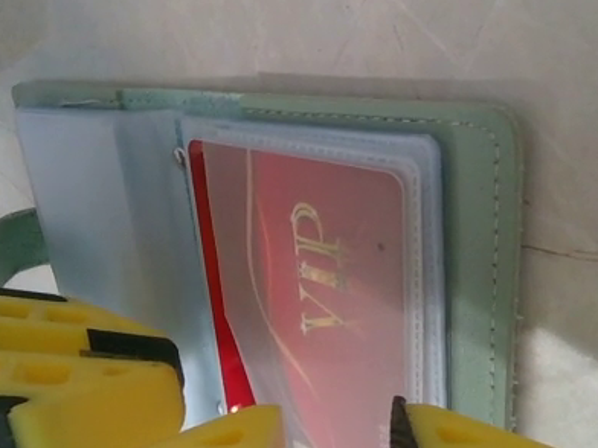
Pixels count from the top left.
Query: Tell me which of the spot at pixel (551, 293) and the spot at pixel (311, 378) sits nearer to the lens.
Result: The spot at pixel (551, 293).
Query: Guess how far the spot at pixel (379, 339) is from the lens. In mm, please.
Result: 113 millimetres.
Query: Find the depth of the spot at pixel (292, 17). In mm, please.
Result: 114 millimetres.
Query: Which sits further from the lens, the spot at pixel (48, 192) or the spot at pixel (311, 316)?
Result: The spot at pixel (48, 192).
